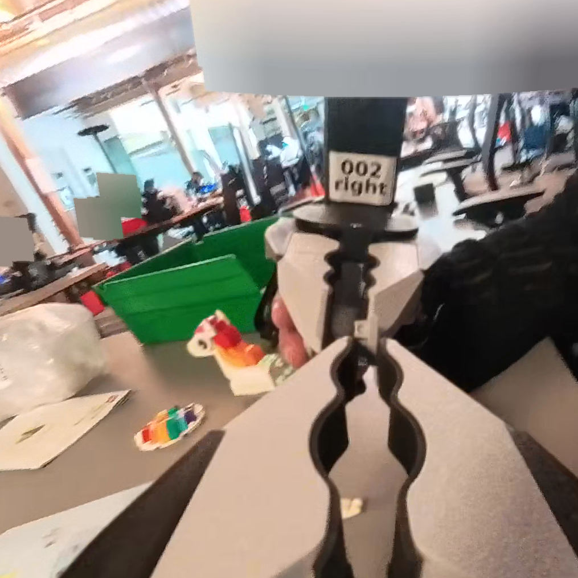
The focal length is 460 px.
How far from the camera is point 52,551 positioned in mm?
286

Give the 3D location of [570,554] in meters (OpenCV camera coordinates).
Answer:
(0.042, 0.040, 0.056)

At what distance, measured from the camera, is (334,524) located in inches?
2.71

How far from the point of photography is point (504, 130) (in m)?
4.92

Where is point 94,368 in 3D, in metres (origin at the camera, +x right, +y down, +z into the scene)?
(-0.243, 0.111, 0.639)

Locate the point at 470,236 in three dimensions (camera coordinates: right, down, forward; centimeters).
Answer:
(43.0, -11.9, 106.6)

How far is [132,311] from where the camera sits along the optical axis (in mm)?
719

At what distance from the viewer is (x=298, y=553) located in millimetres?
64

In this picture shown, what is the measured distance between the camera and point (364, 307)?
176mm

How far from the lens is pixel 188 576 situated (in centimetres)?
6.3

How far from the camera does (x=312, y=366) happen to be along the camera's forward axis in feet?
0.38

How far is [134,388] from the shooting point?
1.915 feet
